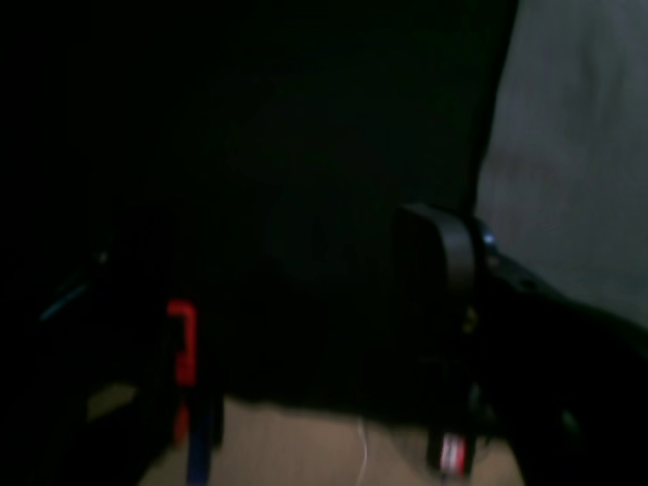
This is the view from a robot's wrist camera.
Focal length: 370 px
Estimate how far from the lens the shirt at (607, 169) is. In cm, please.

The camera is 23.0 centimetres from the shirt at (607, 169).

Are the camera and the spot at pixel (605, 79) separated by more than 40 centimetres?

No.

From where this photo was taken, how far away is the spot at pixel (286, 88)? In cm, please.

That's 23.6 centimetres.

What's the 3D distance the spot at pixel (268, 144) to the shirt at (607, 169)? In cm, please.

Approximately 20.3 centimetres.

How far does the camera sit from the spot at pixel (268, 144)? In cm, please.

The spot at pixel (268, 144) sits about 23.8 centimetres away.

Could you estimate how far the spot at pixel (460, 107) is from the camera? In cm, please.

23.2 centimetres or so.

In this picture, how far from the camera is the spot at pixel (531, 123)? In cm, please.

That's 23.1 centimetres.

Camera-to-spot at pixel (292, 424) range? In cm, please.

About 24.3 centimetres.

